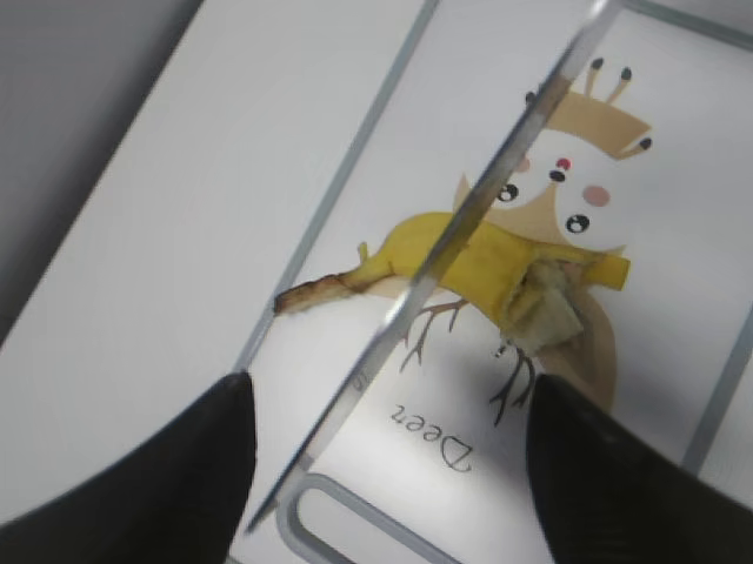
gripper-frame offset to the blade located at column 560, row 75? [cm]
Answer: 9.3cm to the right, 5.8cm up, 22.4cm forward.
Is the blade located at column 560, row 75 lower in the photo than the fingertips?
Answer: No.
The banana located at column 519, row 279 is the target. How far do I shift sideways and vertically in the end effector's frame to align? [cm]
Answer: 6.3cm to the right, 3.0cm down.
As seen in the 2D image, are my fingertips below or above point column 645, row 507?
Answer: Above.
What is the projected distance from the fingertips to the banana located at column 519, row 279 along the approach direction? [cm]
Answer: Around 15.3cm.
